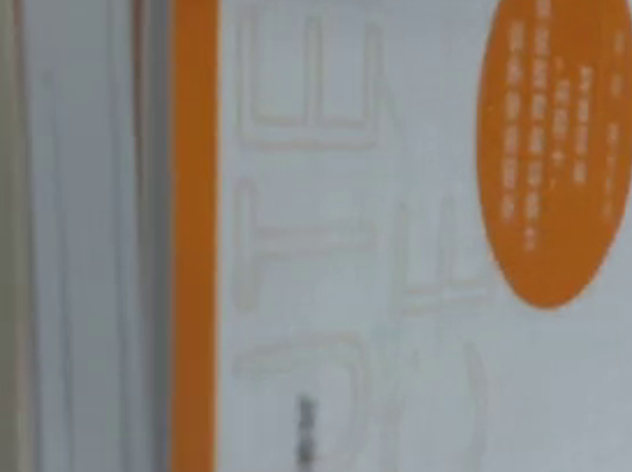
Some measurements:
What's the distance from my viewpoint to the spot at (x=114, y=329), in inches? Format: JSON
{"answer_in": 5.5}

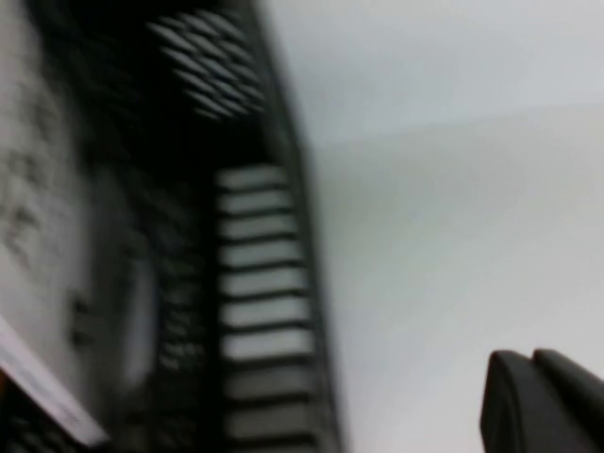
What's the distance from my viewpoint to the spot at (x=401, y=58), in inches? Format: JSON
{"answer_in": 15.4}

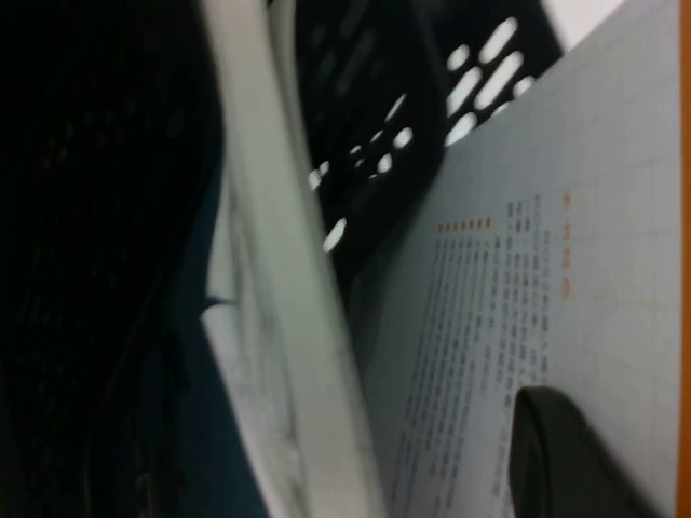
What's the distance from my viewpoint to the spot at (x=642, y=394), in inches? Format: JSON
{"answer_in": 3.5}

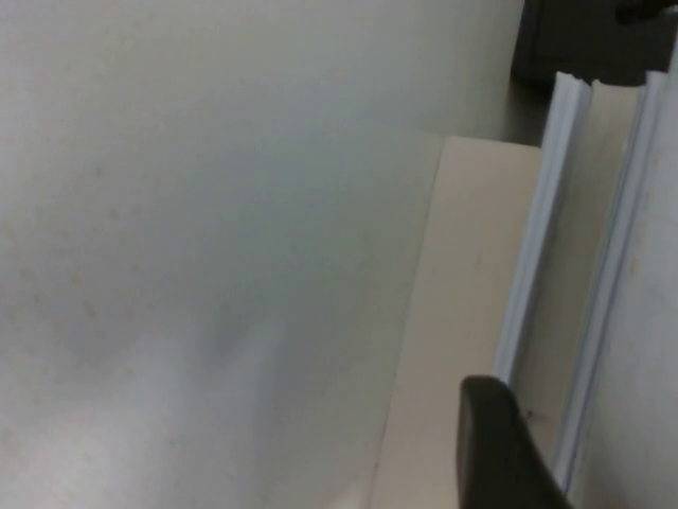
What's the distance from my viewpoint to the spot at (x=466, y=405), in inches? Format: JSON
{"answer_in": 4.0}

